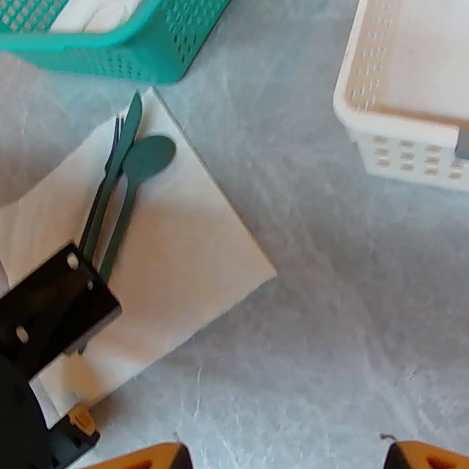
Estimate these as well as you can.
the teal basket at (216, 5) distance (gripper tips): 0.368 metres.
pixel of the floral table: Not in this picture.
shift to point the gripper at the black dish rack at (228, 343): No black dish rack in this image.
